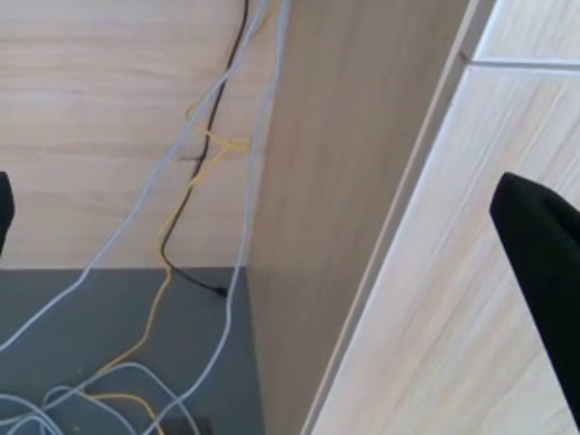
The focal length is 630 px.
How far back from the lens is pixel (x=437, y=207) in inches? Reply in plain English.
Pixel (x=437, y=207) sits about 20.2 inches away.
Please compare pixel (x=159, y=247) and the cabinet doors @ (x=479, y=283) and say which is nearer to the camera. Reply in plain English.
The cabinet doors @ (x=479, y=283), I think.
Is the gap between the camera and pixel (x=544, y=147) smaller than 9 inches? Yes or no?
no
If you measured from the camera, would pixel (x=334, y=357) or pixel (x=71, y=260) be closer? Reply in plain English.
The closer one is pixel (x=334, y=357).
